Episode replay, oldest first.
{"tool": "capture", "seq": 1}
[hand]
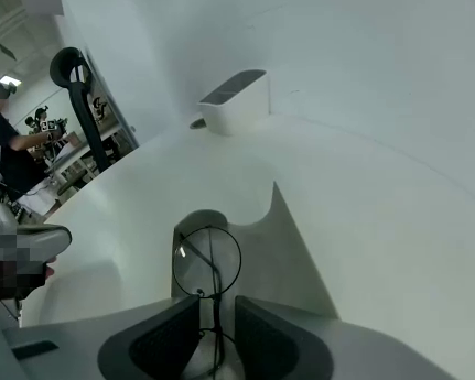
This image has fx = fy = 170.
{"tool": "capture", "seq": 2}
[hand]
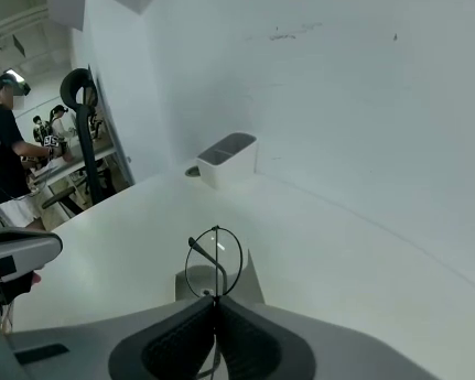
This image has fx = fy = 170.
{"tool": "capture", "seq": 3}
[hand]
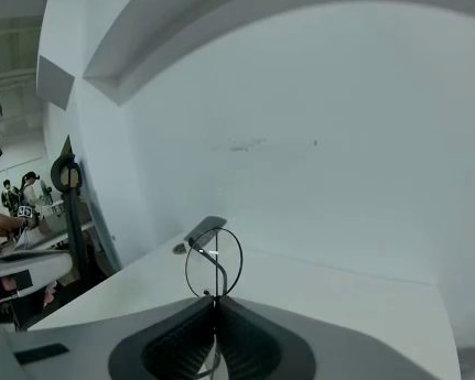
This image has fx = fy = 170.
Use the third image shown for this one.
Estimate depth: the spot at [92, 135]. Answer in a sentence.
I'd estimate 51.5 cm.
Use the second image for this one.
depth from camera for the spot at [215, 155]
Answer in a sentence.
That's 37.2 cm.
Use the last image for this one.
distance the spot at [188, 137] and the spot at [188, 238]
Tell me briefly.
About 27.8 cm, straight-line.
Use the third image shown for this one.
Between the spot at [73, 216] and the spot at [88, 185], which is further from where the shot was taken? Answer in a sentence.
The spot at [88, 185] is the farther one.
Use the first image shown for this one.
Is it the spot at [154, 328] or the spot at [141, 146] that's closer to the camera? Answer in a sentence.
The spot at [154, 328] is nearer.
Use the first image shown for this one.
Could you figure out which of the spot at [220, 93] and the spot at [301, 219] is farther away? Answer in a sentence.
The spot at [220, 93], it's more distant.
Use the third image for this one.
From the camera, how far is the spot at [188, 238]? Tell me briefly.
Somewhere near 42.1 cm.
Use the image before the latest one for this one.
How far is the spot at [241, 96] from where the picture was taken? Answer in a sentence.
Its depth is about 33.6 cm.
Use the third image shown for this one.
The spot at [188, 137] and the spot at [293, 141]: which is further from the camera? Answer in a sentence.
The spot at [188, 137] is deeper.
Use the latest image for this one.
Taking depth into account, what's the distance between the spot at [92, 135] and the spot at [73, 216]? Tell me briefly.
~32.4 cm
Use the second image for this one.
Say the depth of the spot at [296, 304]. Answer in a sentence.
It's 15.2 cm away.
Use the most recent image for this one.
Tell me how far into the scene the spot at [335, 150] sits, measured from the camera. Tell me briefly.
Depth: 27.7 cm.
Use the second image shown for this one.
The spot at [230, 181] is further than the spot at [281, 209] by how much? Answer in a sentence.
The gap is 6.6 cm.
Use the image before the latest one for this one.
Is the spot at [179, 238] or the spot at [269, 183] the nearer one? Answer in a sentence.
That would be the spot at [179, 238].
